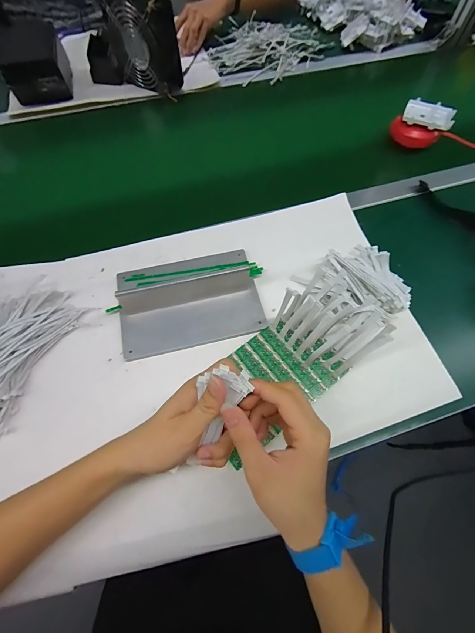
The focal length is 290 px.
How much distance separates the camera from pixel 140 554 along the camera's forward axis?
1.051ft

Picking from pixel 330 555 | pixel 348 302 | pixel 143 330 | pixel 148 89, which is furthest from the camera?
pixel 148 89

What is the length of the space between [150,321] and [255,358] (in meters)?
0.154

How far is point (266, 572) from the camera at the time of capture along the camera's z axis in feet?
1.114

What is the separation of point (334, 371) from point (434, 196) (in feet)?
1.327

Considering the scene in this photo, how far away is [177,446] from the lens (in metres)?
0.243

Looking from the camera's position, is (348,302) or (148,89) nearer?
(348,302)

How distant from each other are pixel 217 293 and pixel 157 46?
1.877 feet

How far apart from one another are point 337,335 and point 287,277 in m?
0.136

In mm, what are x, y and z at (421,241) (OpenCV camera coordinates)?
(343, -140, 535)

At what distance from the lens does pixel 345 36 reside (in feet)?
2.543

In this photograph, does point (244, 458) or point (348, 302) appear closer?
point (244, 458)

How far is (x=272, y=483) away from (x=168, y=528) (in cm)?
18.3

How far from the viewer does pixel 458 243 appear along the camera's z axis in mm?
503

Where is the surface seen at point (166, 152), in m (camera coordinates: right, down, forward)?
(-0.174, -0.403, 0.704)

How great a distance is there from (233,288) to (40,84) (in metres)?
0.639

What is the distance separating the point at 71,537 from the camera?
0.984 ft

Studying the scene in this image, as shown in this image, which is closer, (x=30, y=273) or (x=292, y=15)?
(x=30, y=273)

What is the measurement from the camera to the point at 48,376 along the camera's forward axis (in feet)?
1.203

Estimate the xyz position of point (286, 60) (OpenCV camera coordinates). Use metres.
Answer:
(0.123, -0.646, 0.722)

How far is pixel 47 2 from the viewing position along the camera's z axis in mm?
1496

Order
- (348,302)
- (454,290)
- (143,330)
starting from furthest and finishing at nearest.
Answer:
(454,290) → (143,330) → (348,302)

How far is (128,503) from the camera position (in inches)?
12.67
